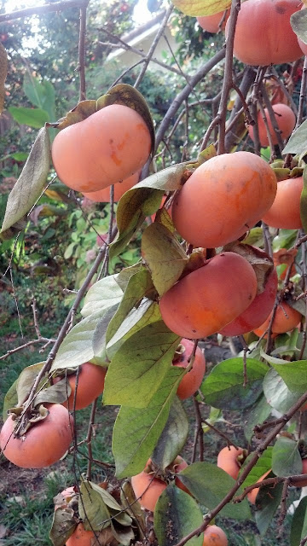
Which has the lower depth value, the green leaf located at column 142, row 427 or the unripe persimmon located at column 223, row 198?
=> The unripe persimmon, I think.
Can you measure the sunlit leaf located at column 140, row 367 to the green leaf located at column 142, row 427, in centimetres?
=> Somewhere around 12.7cm.
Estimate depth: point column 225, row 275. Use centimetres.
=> It's roughly 50.8cm from the lens.
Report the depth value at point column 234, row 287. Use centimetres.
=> The camera is 50.8cm from point column 234, row 287.
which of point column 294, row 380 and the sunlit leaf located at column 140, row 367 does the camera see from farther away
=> The farther one is point column 294, row 380.
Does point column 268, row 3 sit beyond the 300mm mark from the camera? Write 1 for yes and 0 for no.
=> 1
